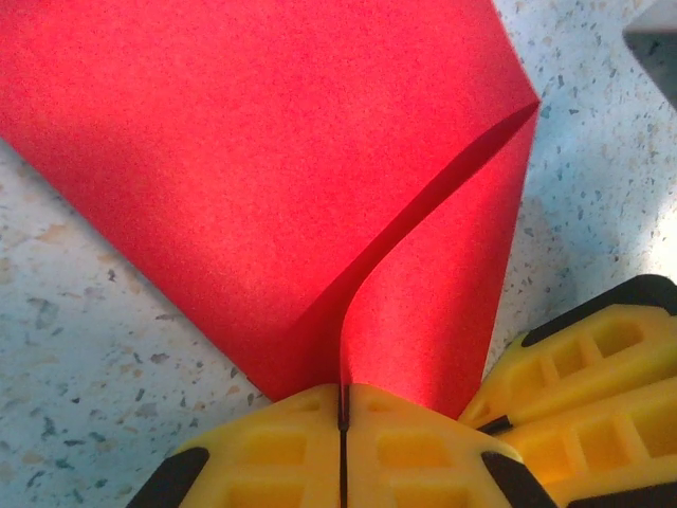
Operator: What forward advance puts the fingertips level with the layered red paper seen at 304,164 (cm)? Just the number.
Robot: 1.2
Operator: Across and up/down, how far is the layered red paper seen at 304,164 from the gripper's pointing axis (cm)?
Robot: 0.8 left, 5.2 up
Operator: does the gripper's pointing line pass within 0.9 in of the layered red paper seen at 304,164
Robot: no
